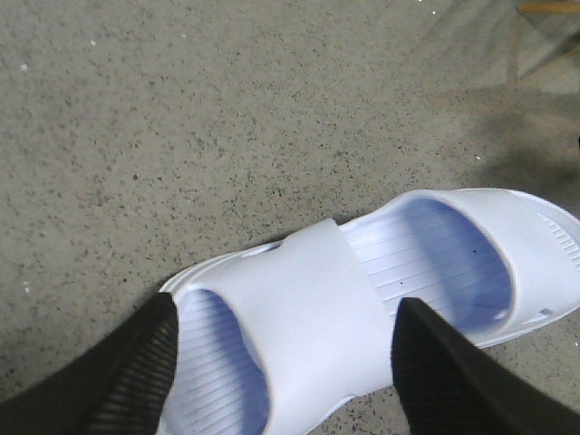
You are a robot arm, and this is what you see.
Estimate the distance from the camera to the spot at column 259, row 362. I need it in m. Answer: 0.200
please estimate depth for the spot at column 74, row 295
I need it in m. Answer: 0.221
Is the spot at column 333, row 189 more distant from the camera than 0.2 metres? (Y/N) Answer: Y
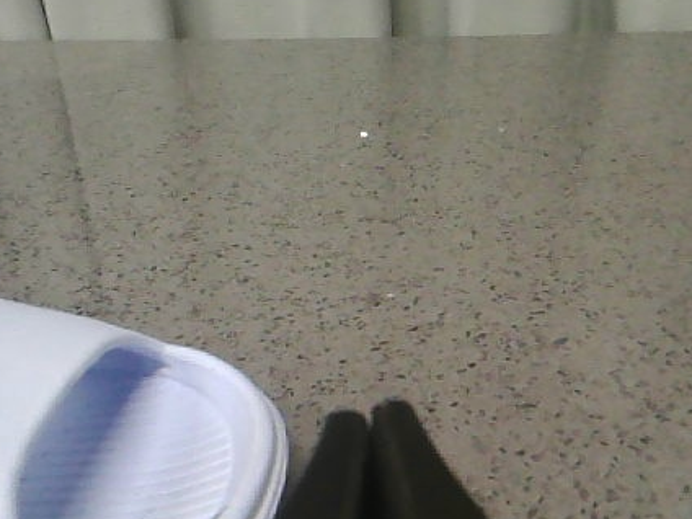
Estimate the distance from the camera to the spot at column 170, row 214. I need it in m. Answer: 0.351
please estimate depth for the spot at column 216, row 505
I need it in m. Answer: 0.170
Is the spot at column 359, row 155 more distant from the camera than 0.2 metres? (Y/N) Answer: Y
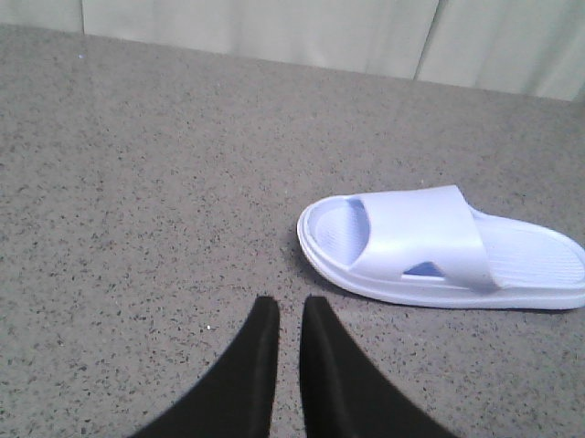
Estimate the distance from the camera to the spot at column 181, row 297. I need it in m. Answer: 0.300
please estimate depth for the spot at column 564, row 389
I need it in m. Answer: 0.304
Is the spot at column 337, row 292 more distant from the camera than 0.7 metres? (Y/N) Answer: N
